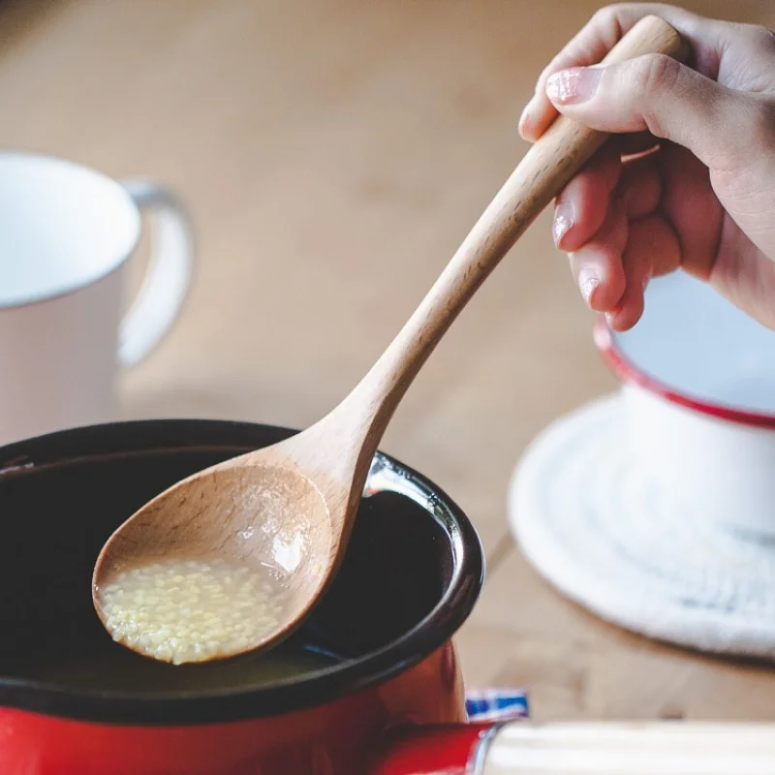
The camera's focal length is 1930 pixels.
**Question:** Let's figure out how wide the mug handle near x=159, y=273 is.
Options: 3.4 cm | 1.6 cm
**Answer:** 1.6 cm

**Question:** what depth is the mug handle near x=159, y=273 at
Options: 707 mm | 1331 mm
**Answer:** 707 mm

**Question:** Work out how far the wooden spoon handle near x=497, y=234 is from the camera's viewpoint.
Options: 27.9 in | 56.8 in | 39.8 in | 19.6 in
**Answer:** 19.6 in

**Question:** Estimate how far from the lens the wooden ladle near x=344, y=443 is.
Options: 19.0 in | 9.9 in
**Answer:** 19.0 in

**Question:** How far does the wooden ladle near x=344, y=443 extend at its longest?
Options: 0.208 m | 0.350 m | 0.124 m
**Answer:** 0.208 m

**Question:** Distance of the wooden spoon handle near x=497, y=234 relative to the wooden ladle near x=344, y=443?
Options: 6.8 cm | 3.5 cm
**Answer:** 6.8 cm

